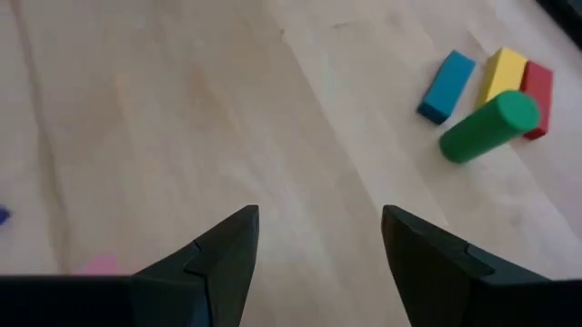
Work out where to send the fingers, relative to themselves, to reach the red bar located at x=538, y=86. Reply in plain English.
You'd move 20.7 centimetres right, 2.9 centimetres up and 17.4 centimetres forward.
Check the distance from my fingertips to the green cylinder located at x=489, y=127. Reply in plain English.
Something like 15.3 centimetres.
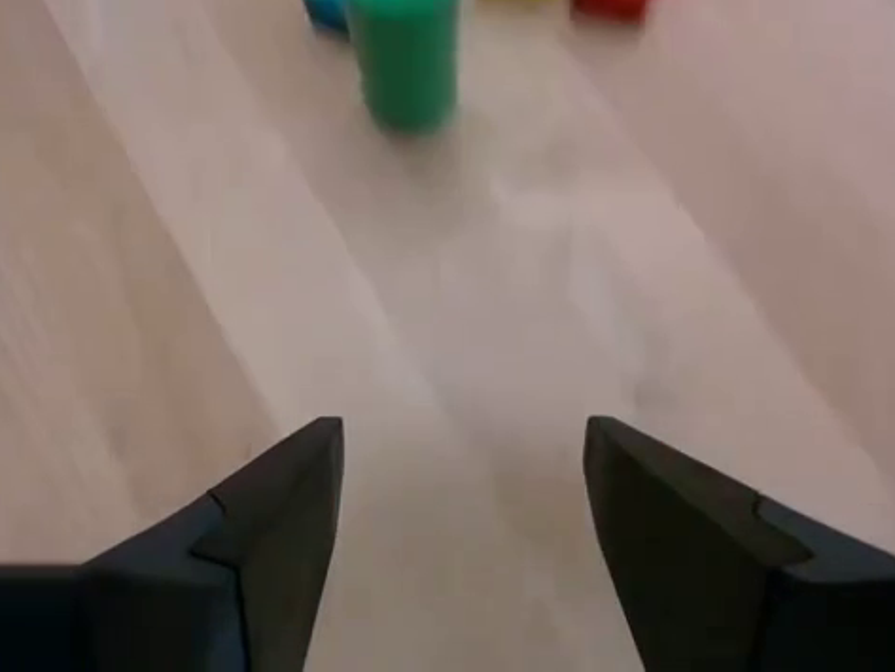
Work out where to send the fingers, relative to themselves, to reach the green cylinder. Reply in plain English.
You'd move 1.2 centimetres left, 6.8 centimetres up and 7.4 centimetres forward.
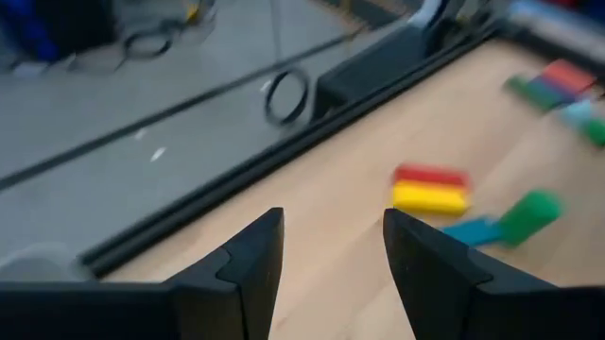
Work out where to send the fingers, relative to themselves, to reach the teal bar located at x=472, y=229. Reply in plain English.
You'd move 15.2 centimetres right, 9.8 centimetres down and 16.4 centimetres forward.
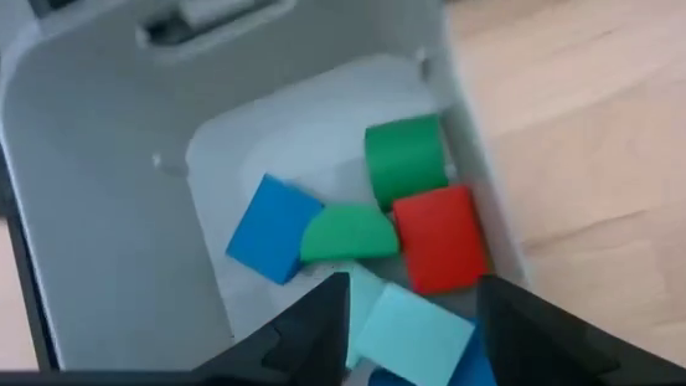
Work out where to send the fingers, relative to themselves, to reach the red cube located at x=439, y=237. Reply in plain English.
You'd move 1.3 centimetres right, 0.1 centimetres up and 4.3 centimetres forward.
